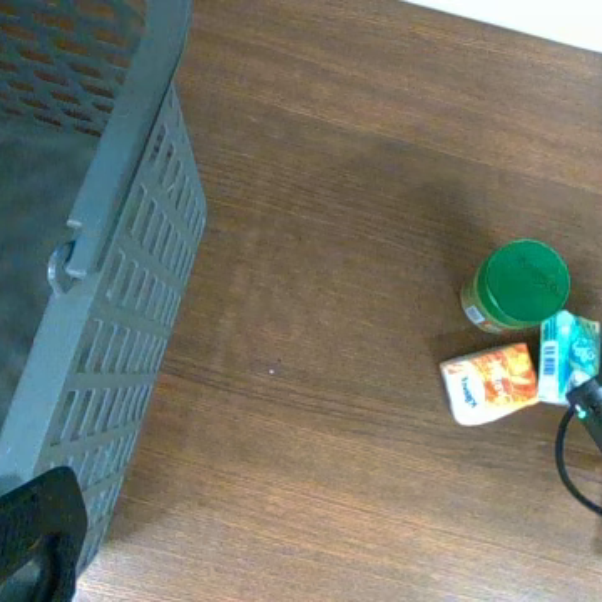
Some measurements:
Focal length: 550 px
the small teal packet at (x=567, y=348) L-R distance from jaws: right by 178 millimetres
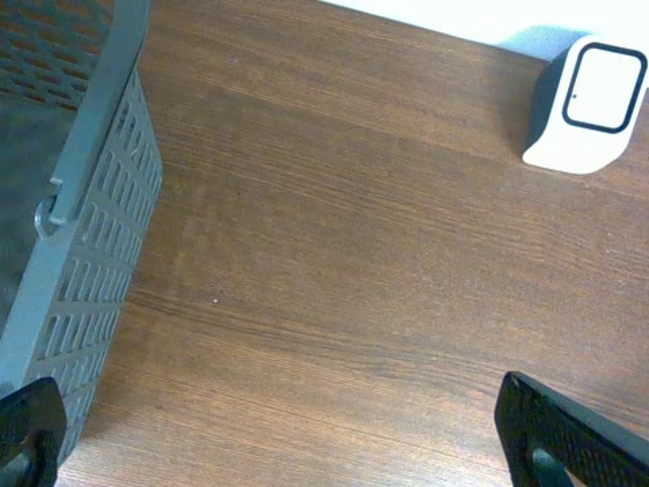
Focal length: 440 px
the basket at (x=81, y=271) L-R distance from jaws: left by 133 millimetres
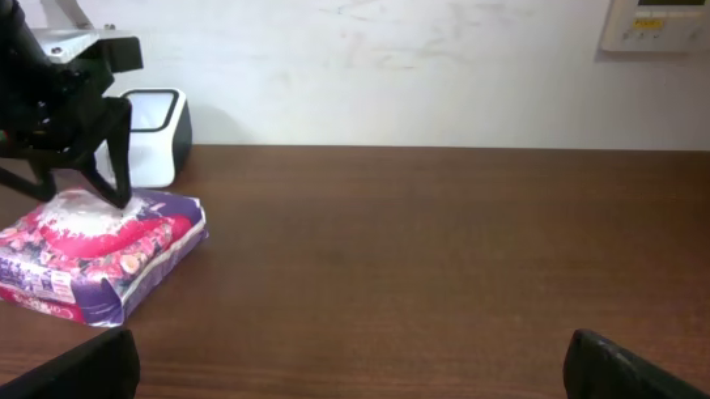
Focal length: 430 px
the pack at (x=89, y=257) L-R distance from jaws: left by 188 millimetres
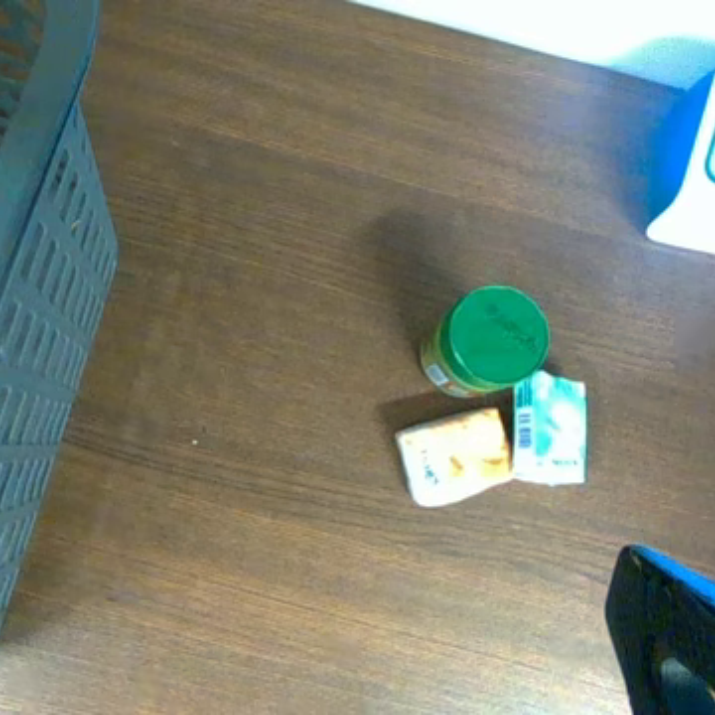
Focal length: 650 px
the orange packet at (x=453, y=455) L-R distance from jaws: right by 113 millimetres
